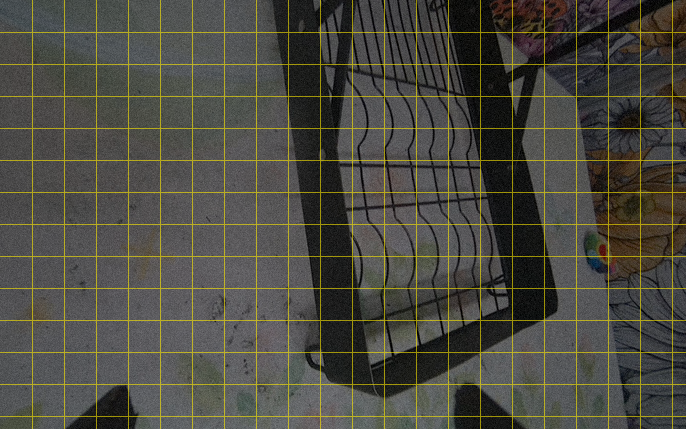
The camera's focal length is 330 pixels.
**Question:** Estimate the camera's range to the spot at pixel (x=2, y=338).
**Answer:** I'd estimate 14.8cm.

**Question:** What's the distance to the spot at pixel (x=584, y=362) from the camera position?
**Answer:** 56.7cm or so.

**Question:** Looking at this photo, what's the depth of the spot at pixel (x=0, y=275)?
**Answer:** Its depth is about 15.2cm.

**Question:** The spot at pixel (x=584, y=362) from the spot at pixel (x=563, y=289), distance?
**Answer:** They're about 10.7cm apart.

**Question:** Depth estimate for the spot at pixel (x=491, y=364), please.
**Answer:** The depth is 41.6cm.

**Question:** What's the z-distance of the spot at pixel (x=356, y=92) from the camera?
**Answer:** Approximately 34.6cm.

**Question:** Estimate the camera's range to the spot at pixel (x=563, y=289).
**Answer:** I'd say 57.4cm.

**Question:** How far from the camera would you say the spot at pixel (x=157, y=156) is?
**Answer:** Approximately 21.5cm.

